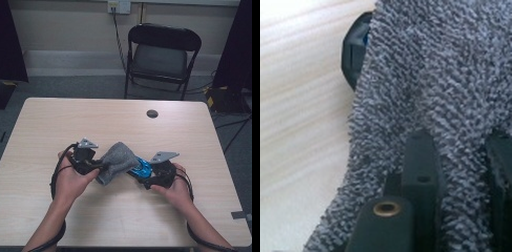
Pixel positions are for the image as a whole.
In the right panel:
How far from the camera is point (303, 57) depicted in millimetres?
230

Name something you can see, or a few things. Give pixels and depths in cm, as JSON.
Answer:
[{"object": "cloth", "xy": [497, 50], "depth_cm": 9.3}]

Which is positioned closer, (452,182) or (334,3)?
(452,182)

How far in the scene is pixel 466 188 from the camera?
0.288ft

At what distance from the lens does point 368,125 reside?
4.19 inches

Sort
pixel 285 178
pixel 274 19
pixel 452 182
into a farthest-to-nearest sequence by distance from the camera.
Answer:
pixel 274 19
pixel 285 178
pixel 452 182

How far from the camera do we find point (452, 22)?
10.0 centimetres

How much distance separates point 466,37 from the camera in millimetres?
97

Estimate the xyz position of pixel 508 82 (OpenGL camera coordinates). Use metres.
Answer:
(0.035, 0.013, -0.093)

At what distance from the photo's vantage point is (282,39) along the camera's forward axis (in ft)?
0.772

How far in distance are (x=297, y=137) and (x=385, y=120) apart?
10.8 centimetres

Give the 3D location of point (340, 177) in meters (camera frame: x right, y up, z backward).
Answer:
(-0.025, -0.029, -0.192)

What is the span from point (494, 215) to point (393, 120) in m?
0.043

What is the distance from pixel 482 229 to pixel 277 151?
0.142 metres

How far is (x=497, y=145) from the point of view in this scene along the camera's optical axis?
0.086m

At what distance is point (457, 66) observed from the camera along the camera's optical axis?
0.097m

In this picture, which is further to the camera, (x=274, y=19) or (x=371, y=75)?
(x=274, y=19)
